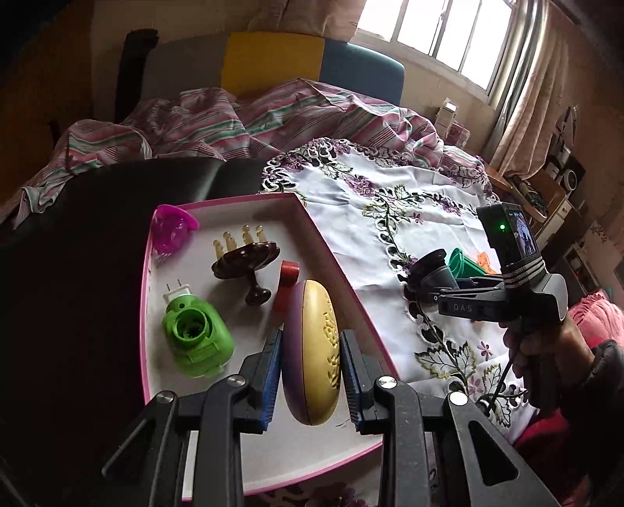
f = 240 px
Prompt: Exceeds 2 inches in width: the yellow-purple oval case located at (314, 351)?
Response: No

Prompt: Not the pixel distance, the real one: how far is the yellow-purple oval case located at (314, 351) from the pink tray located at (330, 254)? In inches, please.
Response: About 6.3 inches.

